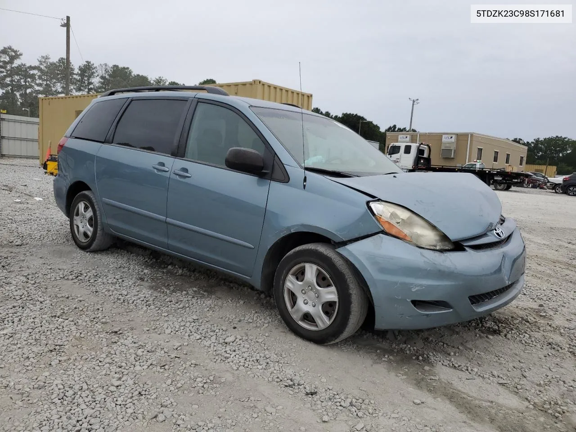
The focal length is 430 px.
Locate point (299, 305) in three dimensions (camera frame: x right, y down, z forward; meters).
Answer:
(0.08, 0.61, 2.97)

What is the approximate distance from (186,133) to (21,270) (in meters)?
2.07

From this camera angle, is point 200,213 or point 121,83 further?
point 121,83

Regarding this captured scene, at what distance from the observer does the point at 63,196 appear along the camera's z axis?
4918 mm

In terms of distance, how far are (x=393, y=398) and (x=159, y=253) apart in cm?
332

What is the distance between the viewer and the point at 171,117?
13.0 ft

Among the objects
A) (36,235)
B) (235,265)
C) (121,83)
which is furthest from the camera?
(121,83)

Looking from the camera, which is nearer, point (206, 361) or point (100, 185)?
point (206, 361)

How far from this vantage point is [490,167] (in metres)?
35.6

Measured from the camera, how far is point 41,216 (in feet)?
22.1

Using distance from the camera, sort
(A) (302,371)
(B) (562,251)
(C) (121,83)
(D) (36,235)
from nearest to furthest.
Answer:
(A) (302,371) → (D) (36,235) → (B) (562,251) → (C) (121,83)

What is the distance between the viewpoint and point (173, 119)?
12.9 ft

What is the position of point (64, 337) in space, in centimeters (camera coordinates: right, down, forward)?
(-148, 80, 287)

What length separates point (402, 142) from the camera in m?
29.3

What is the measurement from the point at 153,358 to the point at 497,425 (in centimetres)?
195

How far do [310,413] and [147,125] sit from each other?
3.07 meters

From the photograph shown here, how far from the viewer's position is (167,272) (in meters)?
4.31

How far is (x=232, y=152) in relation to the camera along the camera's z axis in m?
3.11

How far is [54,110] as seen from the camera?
56.8ft

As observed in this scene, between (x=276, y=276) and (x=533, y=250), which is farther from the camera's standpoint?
(x=533, y=250)

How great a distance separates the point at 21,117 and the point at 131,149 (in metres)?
24.9

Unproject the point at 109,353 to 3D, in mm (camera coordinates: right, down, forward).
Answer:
(-1110, 856, 2693)

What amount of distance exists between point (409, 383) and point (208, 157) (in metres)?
2.26
